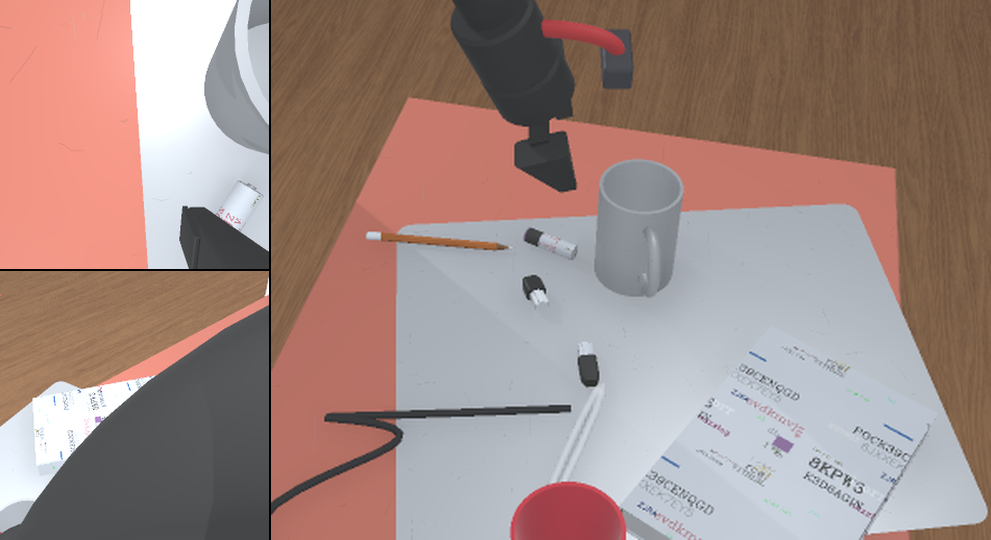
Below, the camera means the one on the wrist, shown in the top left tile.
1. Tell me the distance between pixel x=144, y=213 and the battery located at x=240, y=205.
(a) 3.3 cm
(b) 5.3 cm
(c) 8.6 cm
b
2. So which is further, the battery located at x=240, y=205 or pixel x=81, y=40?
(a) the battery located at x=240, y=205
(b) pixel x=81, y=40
b
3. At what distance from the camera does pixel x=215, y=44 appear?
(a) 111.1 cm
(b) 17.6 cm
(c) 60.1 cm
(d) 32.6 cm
b
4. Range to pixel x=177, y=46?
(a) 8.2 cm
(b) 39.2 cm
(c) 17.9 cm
c
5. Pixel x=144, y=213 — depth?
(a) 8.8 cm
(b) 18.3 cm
b
